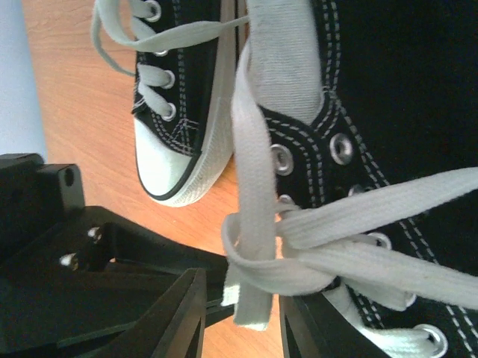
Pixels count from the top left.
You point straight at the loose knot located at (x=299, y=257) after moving 1.6 centimetres right and 1.8 centimetres up.
